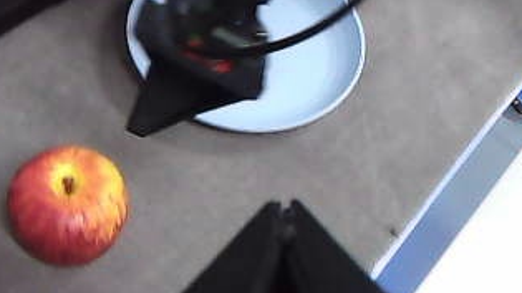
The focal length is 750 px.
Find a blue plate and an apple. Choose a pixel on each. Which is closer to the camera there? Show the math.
Blue plate: pixel (312, 76), depth ≈ 62.3 cm
Apple: pixel (68, 201), depth ≈ 49.8 cm
Depths: 49.8 < 62.3
Closer to the camera: apple
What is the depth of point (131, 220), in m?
0.54
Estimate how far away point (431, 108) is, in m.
0.63
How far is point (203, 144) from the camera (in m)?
0.58
